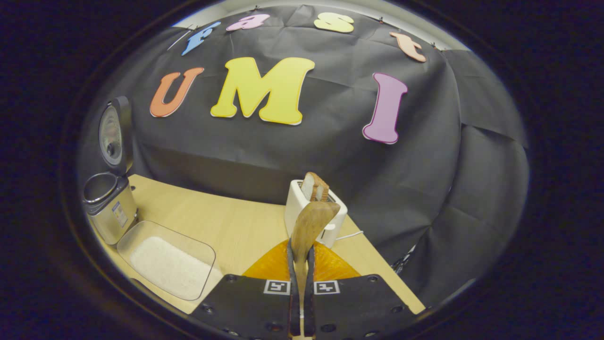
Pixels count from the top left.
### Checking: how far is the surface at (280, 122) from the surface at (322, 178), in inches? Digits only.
10.7

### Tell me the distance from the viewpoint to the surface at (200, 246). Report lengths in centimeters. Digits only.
30.8

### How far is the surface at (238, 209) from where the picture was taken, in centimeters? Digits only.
53.1

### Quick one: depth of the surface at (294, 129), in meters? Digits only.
0.493

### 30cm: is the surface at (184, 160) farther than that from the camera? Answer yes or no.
Yes.

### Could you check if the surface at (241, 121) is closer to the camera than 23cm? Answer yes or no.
No.

